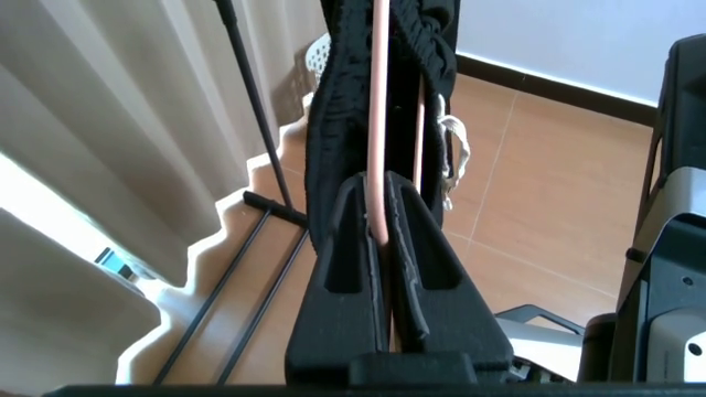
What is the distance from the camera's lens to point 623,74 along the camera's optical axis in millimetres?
1367

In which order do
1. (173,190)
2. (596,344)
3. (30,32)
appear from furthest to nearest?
(173,190), (30,32), (596,344)

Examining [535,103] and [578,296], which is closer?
[578,296]

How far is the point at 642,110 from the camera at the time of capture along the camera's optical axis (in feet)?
4.635

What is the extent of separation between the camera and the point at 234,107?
3.467 ft

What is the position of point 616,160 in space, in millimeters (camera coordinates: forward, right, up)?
(1385, 1035, 150)

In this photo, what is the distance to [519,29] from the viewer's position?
1444 millimetres

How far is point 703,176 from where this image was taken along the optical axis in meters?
0.305

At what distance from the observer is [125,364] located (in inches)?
39.41

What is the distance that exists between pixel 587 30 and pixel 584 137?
15.94 inches

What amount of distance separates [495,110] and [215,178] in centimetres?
119.1

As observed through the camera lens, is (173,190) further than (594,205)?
No

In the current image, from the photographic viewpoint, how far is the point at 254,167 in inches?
53.38

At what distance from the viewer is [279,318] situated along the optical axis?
3.521 feet

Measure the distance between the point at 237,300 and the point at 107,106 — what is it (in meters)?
0.652

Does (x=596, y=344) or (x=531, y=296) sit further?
(x=531, y=296)

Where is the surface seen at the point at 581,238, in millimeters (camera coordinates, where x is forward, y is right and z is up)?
(1224, 797, -137)

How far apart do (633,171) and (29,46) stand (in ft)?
5.833

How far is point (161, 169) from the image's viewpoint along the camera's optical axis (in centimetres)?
90.8

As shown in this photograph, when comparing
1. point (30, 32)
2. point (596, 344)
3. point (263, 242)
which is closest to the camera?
point (596, 344)

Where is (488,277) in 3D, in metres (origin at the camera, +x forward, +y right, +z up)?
(1.174, 0.453, -0.257)

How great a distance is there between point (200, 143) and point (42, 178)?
404 millimetres

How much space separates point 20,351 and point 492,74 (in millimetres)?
1808
